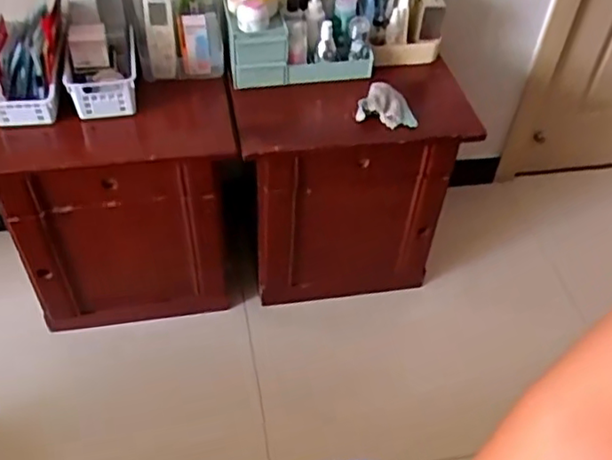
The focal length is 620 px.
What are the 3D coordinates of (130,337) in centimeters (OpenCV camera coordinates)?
(-42.2, 25.9, 149.1)

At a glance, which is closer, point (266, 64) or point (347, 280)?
point (266, 64)

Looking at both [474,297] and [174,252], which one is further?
[474,297]

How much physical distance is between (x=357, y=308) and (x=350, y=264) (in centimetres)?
15.1

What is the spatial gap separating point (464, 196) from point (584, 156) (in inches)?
13.78

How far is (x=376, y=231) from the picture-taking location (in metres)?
1.315

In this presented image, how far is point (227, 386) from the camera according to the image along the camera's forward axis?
60.53 inches

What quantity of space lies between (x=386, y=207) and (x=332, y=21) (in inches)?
14.83

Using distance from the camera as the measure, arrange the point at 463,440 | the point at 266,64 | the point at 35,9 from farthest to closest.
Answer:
the point at 463,440 → the point at 35,9 → the point at 266,64

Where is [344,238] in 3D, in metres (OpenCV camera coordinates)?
(0.080, 0.018, 1.313)

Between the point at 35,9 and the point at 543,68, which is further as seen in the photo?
the point at 543,68

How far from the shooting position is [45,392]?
1385 millimetres

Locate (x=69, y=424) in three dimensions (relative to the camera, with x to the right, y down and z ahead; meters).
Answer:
(-0.535, 0.440, 1.401)

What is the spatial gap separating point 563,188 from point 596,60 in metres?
0.392

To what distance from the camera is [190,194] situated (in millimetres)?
1156

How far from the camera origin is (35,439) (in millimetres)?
1353

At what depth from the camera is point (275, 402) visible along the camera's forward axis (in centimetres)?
145.4

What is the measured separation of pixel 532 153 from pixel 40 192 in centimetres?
122.9

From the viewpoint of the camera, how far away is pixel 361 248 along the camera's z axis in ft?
4.402

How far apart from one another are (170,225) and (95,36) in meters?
0.363

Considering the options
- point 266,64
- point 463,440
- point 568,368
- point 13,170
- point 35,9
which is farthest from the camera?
point 463,440

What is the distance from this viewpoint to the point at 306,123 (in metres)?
1.146

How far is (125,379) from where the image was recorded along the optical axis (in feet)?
4.862
